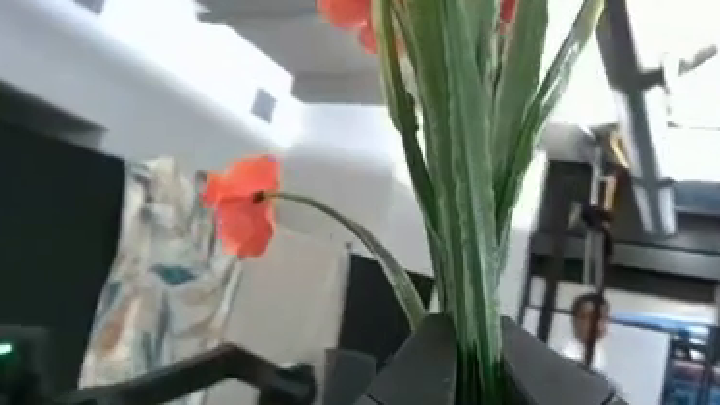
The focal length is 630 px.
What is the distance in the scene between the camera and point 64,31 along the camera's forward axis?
3680mm

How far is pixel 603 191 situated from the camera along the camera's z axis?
15.259 ft

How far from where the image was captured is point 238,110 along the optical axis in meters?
4.715

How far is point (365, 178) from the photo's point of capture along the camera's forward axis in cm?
467.5

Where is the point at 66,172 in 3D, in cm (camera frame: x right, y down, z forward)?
(-106.2, -10.5, 240.1)

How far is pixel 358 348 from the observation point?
3767 millimetres

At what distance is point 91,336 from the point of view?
2.411 meters

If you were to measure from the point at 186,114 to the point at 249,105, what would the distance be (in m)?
0.601

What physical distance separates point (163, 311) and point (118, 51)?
192.9cm

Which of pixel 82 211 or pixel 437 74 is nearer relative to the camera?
pixel 437 74

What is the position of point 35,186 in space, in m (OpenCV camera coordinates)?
(-1.136, -0.053, 2.326)

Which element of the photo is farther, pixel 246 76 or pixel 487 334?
pixel 246 76

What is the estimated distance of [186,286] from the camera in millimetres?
2893

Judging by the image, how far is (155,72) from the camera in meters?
4.169

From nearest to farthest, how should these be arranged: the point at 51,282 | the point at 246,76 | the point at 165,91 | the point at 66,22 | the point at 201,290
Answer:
the point at 51,282, the point at 201,290, the point at 66,22, the point at 165,91, the point at 246,76

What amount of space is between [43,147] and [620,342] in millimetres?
3968

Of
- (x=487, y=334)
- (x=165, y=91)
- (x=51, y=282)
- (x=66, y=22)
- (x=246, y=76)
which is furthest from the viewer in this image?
(x=246, y=76)

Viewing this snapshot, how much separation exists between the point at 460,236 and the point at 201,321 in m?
3.117

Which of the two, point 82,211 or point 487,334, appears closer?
point 487,334

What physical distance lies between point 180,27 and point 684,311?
4.096 metres

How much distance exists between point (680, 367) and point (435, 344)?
4913mm

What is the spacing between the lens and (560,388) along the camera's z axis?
74mm

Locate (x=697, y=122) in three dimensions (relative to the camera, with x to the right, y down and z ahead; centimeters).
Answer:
(180.0, -42.9, 319.8)
